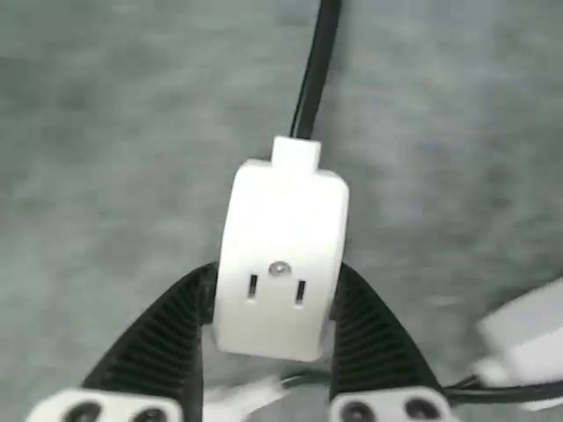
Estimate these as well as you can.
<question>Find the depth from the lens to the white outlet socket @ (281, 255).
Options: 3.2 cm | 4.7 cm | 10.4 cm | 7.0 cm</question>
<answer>10.4 cm</answer>
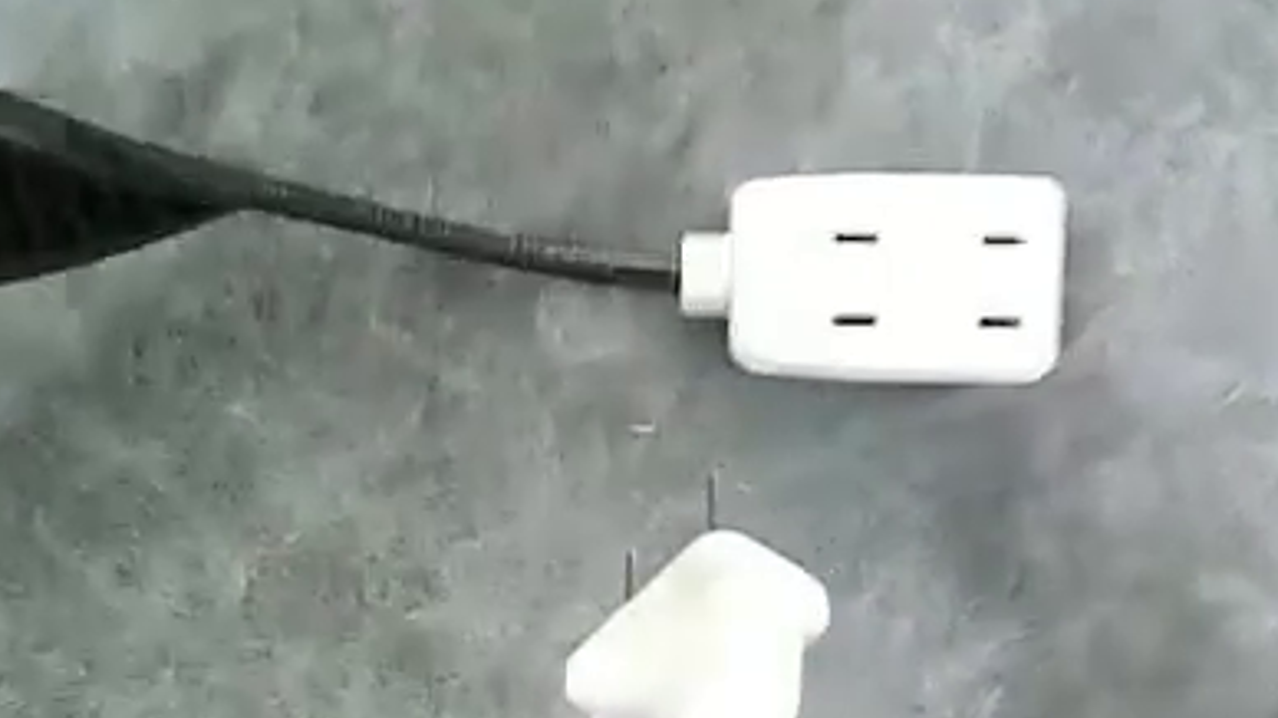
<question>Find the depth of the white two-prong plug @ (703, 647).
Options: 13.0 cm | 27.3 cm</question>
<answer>13.0 cm</answer>
